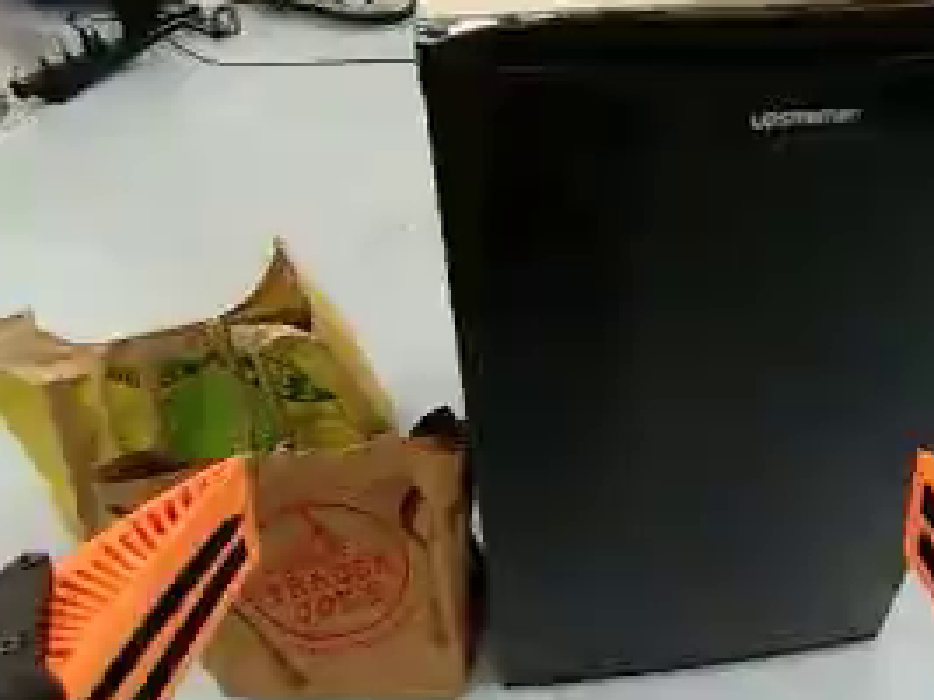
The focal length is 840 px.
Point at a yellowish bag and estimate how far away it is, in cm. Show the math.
Position in the image: (89, 411)
Endpoints: (12, 435), (344, 326)
Apparent size = √((344 - 12)² + (435 - 326)²) = 349 px
Physical size ≈ 43.8 cm
Distance = focal length × physical size / apparent size = 840 × 43.8 / 349 = 105.4 cm
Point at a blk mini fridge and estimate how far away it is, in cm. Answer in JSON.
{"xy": [767, 264], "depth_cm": 58.2}
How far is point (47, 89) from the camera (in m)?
2.019
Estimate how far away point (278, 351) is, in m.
1.039
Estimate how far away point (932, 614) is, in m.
1.019
